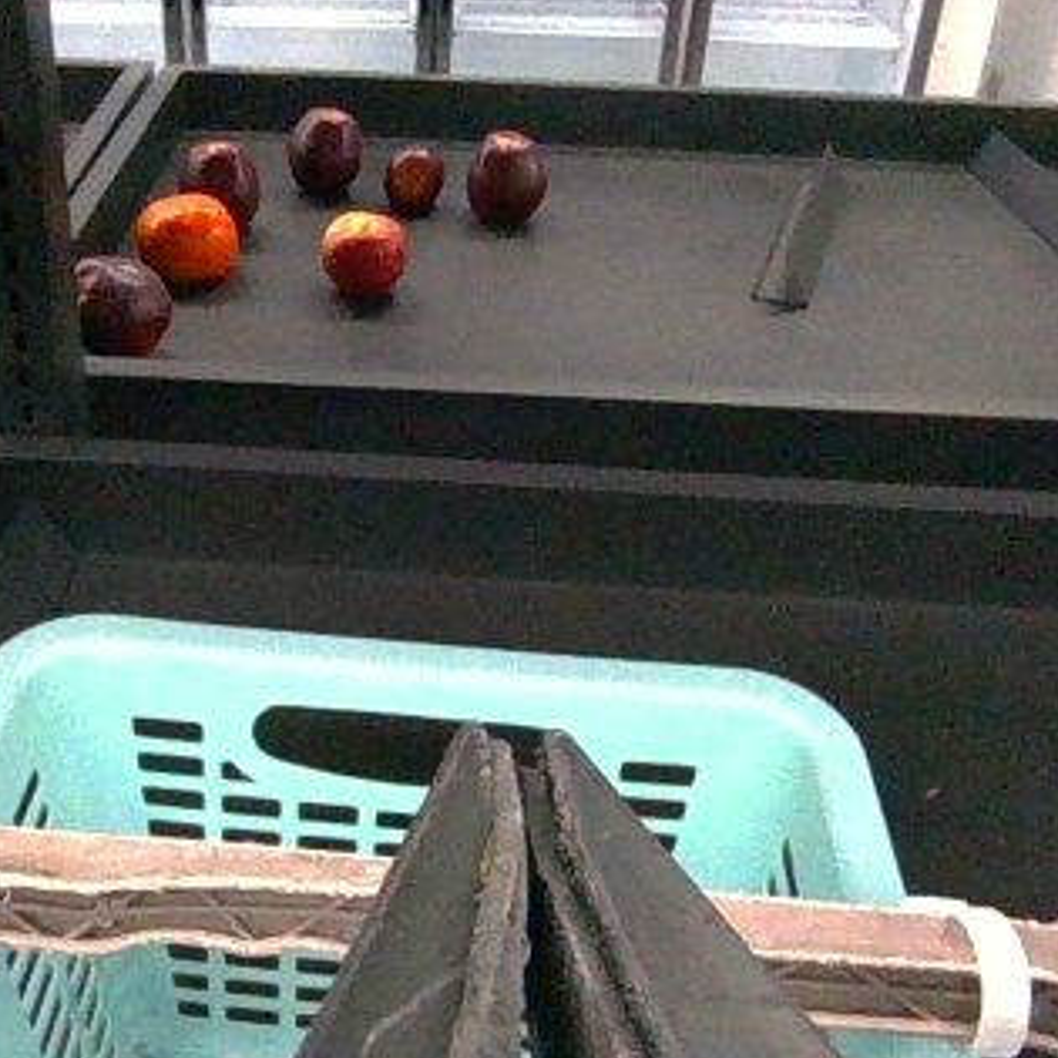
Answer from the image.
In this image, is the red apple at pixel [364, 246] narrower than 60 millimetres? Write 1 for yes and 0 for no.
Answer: 0
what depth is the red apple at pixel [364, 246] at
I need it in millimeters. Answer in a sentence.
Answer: The distance from the camera to the red apple at pixel [364, 246] is 1188 millimetres.
